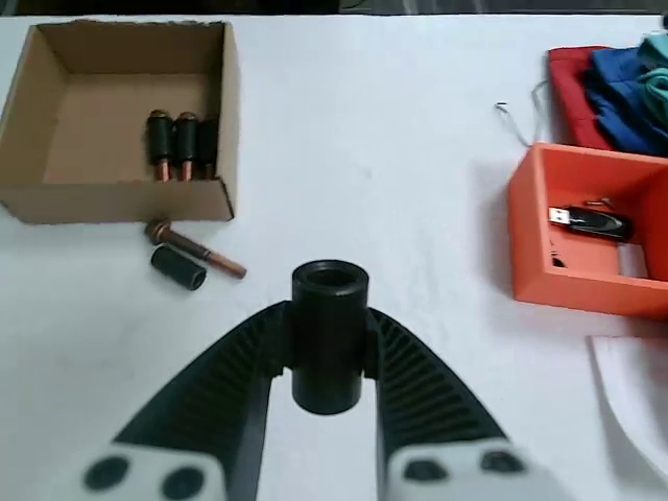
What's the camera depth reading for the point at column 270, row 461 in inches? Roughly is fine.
11
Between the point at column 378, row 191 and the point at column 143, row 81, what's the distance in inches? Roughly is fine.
9
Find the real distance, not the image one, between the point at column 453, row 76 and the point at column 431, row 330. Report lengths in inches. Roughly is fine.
9
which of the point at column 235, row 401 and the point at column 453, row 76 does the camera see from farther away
point at column 453, row 76
